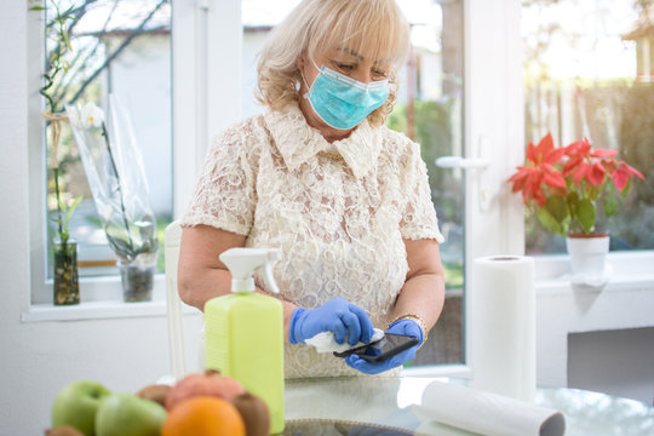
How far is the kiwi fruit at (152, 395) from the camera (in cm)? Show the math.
Edge pixels: (135, 393), (165, 405)
Physical span: about 3.2 cm
Span in the image = sqrt((165 - 135)^2 + (405 - 393)^2) = 32 px
Focal length: about 650 px
Distance from the camera = focal length * physical span / span in the image = 650 * 3.2 / 32 = 65.0 cm
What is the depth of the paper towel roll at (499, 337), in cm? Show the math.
Edge pixels: (503, 255), (505, 396)
Physical span: about 21.6 cm
Span in the image = sqrt((505 - 503)^2 + (396 - 255)^2) = 141 px
Distance from the camera = focal length * physical span / span in the image = 650 * 21.6 / 141 = 99.6 cm
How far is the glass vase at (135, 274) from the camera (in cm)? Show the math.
Edge pixels: (138, 255), (138, 302)
Physical span: about 14.9 cm
Span in the image = 302 - 255 = 47 px
Distance from the camera = focal length * physical span / span in the image = 650 * 14.9 / 47 = 206.1 cm
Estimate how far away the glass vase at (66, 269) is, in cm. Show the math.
Edge pixels: (66, 241), (66, 305)
Physical span: about 19.7 cm
Span in the image = 305 - 241 = 64 px
Distance from the camera = focal length * physical span / span in the image = 650 * 19.7 / 64 = 200.1 cm
